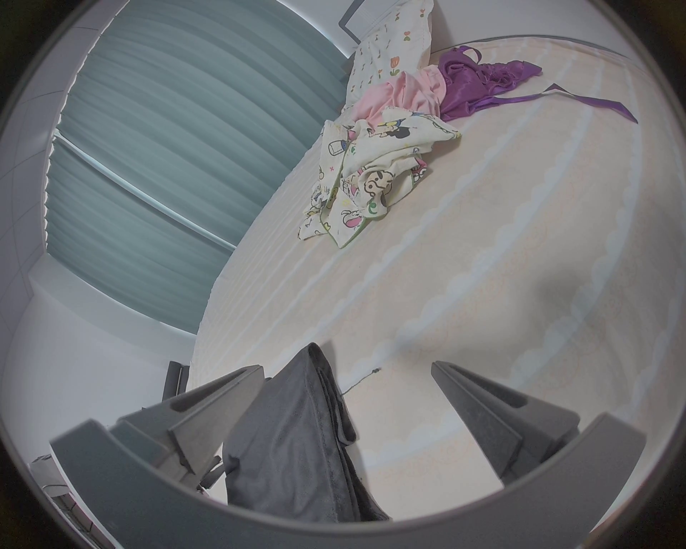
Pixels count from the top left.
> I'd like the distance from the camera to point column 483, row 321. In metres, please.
0.110
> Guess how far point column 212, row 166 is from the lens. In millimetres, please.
1093
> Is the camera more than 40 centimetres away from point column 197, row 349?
yes
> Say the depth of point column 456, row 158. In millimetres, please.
187
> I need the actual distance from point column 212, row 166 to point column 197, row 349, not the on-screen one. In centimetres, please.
128.9
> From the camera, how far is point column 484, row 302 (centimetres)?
11.5
